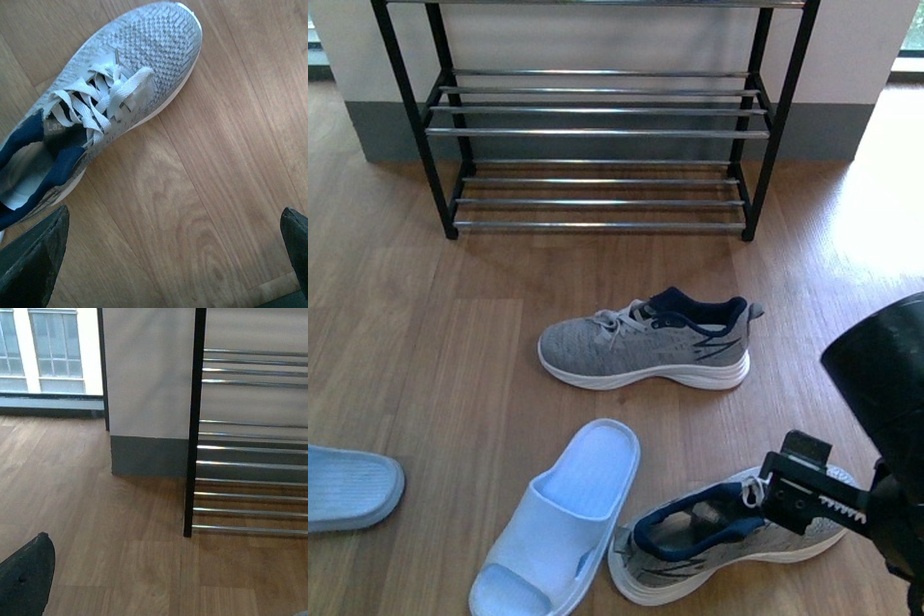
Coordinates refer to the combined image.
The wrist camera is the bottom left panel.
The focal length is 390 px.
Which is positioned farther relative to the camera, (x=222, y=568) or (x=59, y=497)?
(x=59, y=497)

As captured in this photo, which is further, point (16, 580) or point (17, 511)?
point (17, 511)

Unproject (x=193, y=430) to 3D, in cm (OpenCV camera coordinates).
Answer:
(7.2, -5.7, 69.4)

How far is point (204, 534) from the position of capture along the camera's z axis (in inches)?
32.44

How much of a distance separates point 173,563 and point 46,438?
656 millimetres

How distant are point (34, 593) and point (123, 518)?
0.791 metres

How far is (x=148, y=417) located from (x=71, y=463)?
29.9 cm

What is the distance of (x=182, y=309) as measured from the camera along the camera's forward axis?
75.3 centimetres

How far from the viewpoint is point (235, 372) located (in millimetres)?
760

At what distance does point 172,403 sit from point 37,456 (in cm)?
46.4

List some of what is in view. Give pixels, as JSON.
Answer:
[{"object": "rack", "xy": [298, 465]}]

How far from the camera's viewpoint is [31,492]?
96.9 centimetres

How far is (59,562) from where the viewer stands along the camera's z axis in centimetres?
76.4

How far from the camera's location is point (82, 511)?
89.9 cm

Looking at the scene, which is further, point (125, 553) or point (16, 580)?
point (125, 553)

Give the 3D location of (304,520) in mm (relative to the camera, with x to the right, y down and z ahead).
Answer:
(336, 129, 842)

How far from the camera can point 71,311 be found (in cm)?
159.9

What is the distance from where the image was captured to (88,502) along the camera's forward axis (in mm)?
927
